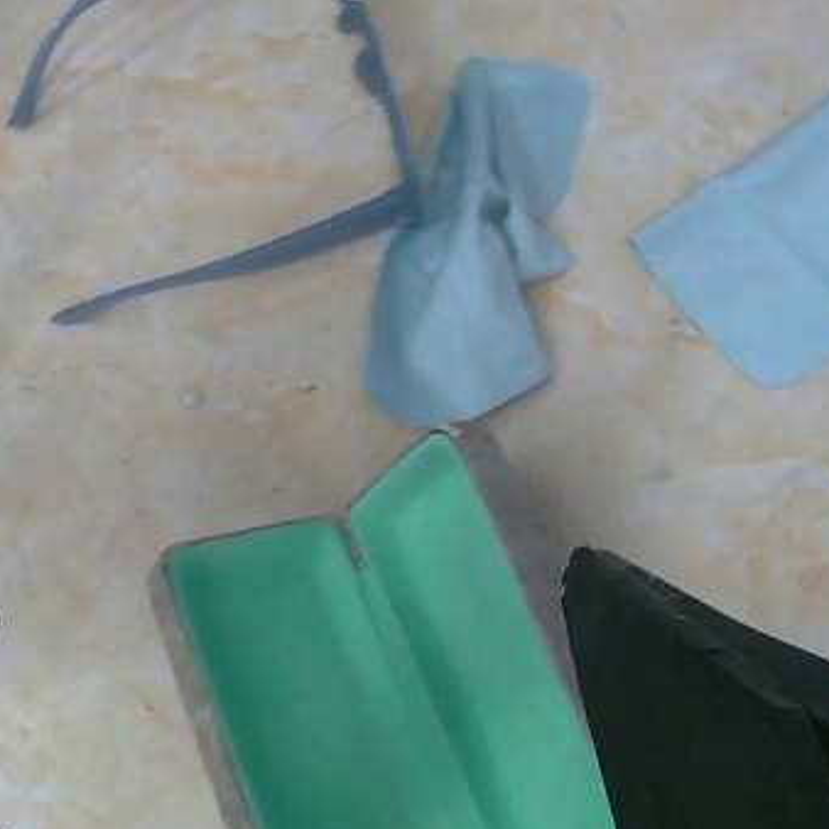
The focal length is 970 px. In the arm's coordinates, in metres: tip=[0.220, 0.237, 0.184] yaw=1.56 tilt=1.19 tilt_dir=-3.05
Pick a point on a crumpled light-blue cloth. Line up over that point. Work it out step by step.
Crumpled light-blue cloth: pixel (474, 246)
Where the gripper would land: (424, 653)
Error right in the image ≈ 0.023 m
Error up in the image ≈ 0.126 m
Image right, in the arm's axes = (cos(yaw), sin(yaw)) = (cos(1.56), sin(1.56)) = (0.011, 1.000)
Image up, in the arm's axes = (-sin(yaw), cos(yaw)) = (-1.000, 0.011)
Move = error right × image right + error up × image up = 0.023 × (0.011, 1.000) + 0.126 × (-1.000, 0.011) = (-0.126, 0.024) m
Target = tip + move = (0.220, 0.237) + (-0.126, 0.024) = (0.094, 0.261) m
Length of the move = √((-0.126)² + 0.024²) = 0.128 m
Lined up to begin with (within 0.02 m)? 0.128 ≥ 0.02, so no
